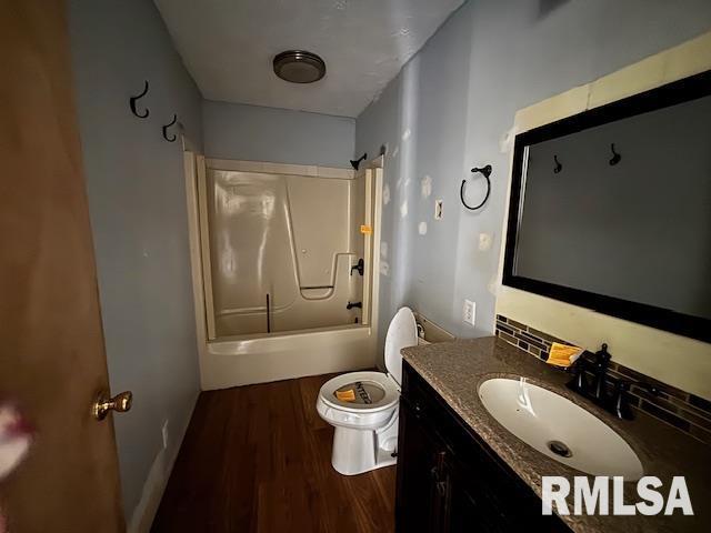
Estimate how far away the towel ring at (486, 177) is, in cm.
127.8
